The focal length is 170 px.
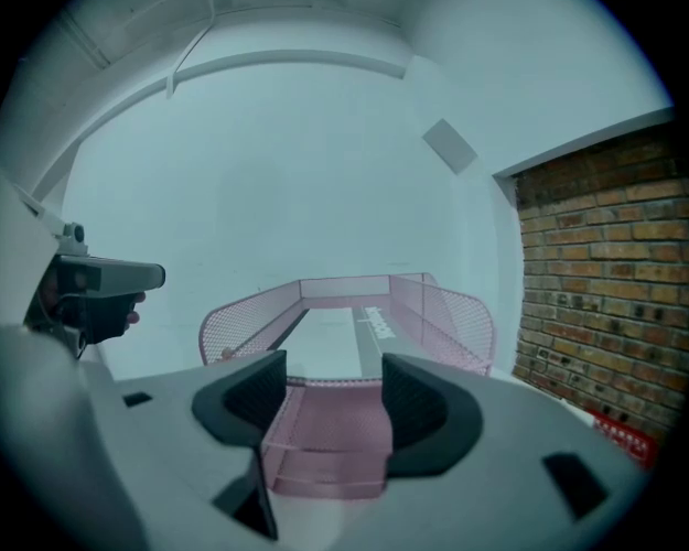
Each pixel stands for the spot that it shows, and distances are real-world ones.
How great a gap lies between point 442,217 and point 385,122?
0.455 m

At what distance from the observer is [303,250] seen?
0.491 m

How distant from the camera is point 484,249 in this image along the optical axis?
1.728 ft

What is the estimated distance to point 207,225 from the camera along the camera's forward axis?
42.3 cm

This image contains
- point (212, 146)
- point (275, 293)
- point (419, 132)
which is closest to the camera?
point (275, 293)

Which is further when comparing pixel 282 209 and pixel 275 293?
pixel 282 209

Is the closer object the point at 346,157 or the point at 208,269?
the point at 208,269

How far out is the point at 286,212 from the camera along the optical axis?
475mm

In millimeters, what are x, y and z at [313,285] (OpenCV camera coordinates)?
(-74, 25, 396)

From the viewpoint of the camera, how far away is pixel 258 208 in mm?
457

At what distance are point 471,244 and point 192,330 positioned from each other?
3.540 feet

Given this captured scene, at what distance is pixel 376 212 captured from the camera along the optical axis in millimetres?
533

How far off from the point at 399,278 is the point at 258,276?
0.395 meters

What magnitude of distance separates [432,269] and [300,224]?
0.496 m

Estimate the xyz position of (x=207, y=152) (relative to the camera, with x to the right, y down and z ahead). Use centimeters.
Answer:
(-47.8, -43.3, 39.9)

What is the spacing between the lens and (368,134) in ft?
1.692

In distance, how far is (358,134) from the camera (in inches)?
20.01

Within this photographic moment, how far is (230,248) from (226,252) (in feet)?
0.065

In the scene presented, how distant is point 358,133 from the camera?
0.508 meters

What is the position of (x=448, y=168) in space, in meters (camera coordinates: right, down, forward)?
(0.460, -0.474, 0.592)

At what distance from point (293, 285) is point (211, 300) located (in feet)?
1.070

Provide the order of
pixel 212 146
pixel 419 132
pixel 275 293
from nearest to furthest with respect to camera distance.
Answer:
1. pixel 275 293
2. pixel 212 146
3. pixel 419 132

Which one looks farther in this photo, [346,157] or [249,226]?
[346,157]
